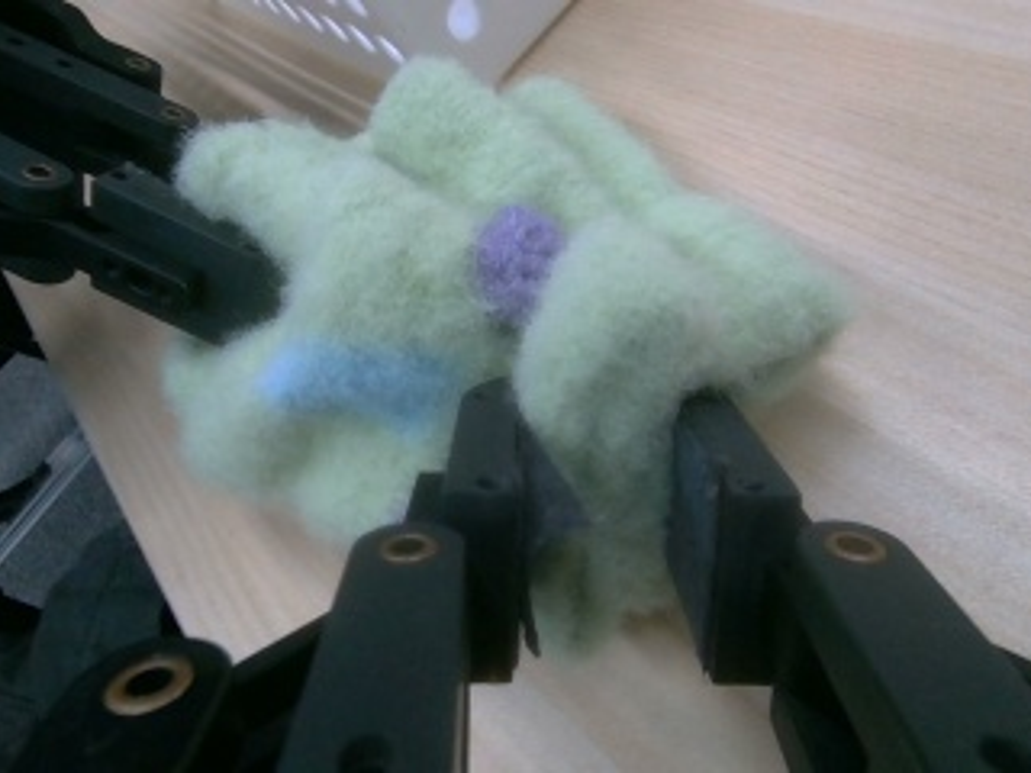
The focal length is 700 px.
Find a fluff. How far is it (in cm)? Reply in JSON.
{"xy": [488, 291], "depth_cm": 9.2}
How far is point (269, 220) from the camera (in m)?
0.118
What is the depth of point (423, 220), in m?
0.108
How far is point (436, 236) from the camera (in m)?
0.102
